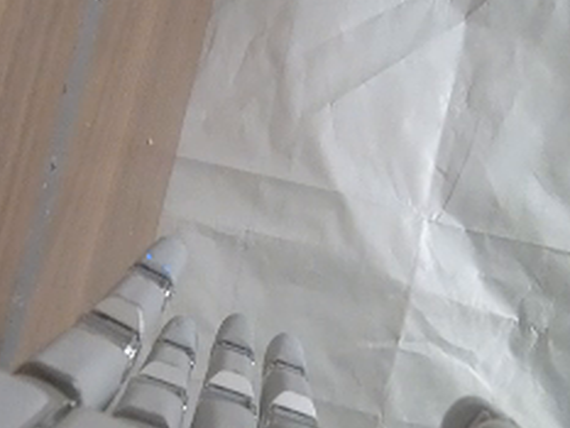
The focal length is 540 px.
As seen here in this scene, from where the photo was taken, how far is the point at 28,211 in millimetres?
247

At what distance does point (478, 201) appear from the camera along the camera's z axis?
537 millimetres

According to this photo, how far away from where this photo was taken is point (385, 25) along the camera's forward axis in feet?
1.854

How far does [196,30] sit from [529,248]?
0.359 m

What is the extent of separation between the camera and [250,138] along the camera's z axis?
0.540m

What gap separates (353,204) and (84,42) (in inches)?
11.97

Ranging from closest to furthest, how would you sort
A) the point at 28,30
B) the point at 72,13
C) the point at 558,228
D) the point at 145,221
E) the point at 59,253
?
the point at 28,30 → the point at 72,13 → the point at 59,253 → the point at 145,221 → the point at 558,228

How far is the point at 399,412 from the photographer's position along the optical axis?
0.498m

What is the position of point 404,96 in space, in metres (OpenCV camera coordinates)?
(0.113, -0.098, 0.553)

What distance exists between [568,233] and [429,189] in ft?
0.437

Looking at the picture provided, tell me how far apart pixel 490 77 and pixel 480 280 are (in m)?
0.179

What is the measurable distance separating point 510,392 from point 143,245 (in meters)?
0.367

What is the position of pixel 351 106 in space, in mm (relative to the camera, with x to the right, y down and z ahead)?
(62, -90, 547)

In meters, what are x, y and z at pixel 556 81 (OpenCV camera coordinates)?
(0.252, -0.108, 0.548)

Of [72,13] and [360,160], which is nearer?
[72,13]

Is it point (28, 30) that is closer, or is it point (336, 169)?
point (28, 30)

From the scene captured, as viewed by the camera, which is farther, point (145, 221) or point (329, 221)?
point (329, 221)

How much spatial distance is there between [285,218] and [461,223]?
16.9cm

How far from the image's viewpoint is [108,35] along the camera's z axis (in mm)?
310

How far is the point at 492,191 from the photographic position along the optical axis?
53.8 cm

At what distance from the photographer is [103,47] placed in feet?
1.004

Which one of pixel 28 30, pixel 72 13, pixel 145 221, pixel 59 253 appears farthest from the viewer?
pixel 145 221

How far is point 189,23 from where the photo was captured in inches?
19.24
